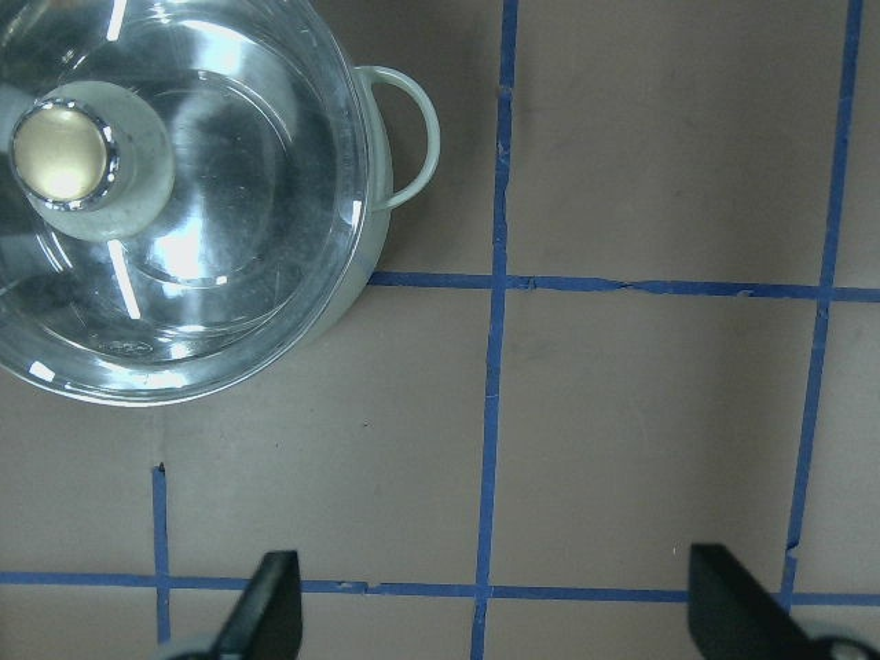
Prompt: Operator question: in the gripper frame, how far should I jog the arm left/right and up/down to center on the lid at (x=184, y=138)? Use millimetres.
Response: Shift 173 millimeters left and 155 millimeters up.

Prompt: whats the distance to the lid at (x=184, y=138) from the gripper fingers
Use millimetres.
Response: 341 millimeters, roughly.

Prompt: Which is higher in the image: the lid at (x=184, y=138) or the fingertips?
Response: The lid at (x=184, y=138) is higher in the image.

